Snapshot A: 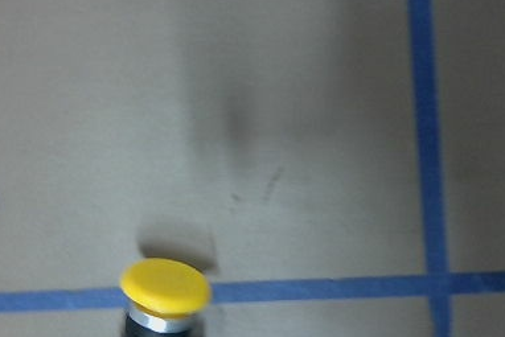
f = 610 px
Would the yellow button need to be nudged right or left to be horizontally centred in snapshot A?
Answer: right
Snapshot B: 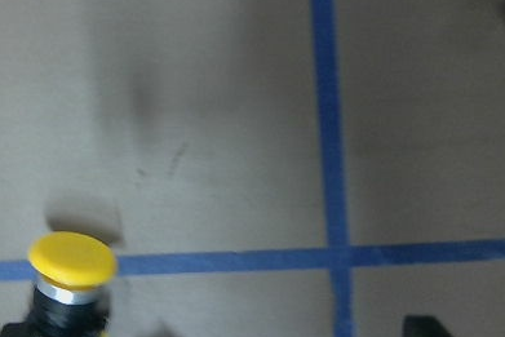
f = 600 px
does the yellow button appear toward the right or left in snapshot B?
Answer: left
